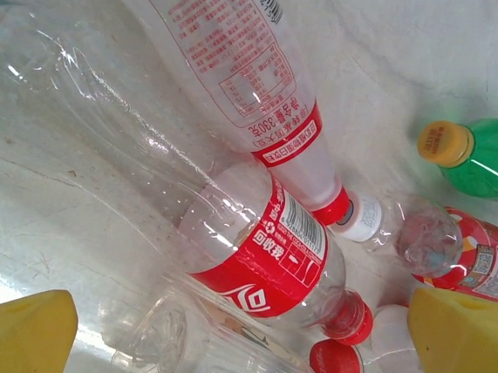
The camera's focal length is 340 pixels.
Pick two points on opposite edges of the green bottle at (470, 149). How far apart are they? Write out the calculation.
True size: about 5.3 cm
Endpoints: (470, 125), (470, 194)
Apparent size = 194 - 125 = 69 px
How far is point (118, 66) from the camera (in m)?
0.160
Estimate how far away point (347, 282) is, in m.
0.257
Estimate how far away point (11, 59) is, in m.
0.141
